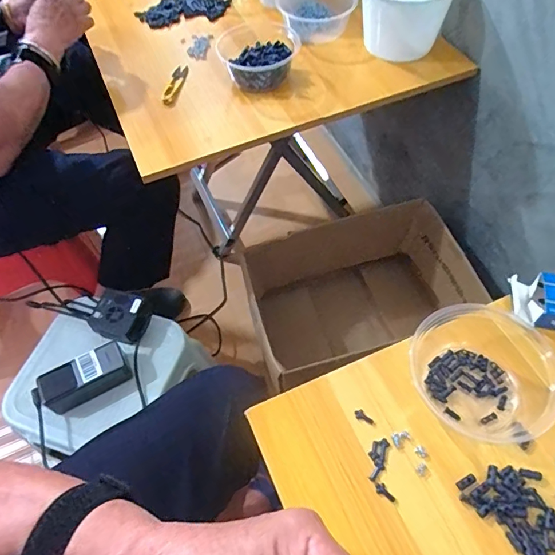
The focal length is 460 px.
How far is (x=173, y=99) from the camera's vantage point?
2.647 ft

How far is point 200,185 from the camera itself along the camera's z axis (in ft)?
4.376

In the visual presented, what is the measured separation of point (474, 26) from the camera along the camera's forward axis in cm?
76.5

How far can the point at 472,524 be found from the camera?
0.411 meters

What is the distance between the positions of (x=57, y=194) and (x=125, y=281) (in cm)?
25.6

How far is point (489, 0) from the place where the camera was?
715 millimetres

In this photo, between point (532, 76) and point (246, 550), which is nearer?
point (246, 550)

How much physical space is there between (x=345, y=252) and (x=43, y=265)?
652mm

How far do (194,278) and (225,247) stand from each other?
0.116 m

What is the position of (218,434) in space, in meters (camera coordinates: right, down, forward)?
(-0.064, 0.171, 0.499)

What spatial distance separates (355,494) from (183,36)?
87.6cm

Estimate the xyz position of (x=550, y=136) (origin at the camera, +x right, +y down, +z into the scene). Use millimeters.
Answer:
(420, -217, 708)

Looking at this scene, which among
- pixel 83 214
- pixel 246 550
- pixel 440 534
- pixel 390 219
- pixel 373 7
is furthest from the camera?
pixel 390 219

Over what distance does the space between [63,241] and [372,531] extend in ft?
2.543

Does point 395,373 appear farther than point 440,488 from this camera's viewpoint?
Yes

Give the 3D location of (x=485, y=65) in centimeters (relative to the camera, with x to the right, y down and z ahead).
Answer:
(35.2, -35.9, 77.7)

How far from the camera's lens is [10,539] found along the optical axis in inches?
9.39

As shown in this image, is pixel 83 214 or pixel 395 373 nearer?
pixel 395 373

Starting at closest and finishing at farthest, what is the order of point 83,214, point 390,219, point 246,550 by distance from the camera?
point 246,550 → point 83,214 → point 390,219

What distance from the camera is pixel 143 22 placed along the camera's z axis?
94.9 cm

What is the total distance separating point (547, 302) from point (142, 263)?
78.6cm

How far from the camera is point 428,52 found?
32.24 inches

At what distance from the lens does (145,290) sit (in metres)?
1.127
